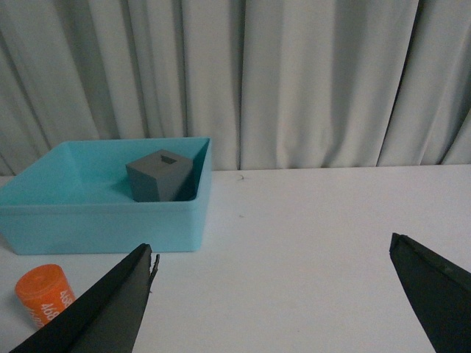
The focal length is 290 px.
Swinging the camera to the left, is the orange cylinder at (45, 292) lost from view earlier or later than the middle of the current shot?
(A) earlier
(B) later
B

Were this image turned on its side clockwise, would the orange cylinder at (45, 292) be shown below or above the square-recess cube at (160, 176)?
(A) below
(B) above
B

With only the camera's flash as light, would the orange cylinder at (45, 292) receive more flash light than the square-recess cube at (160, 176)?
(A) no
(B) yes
B

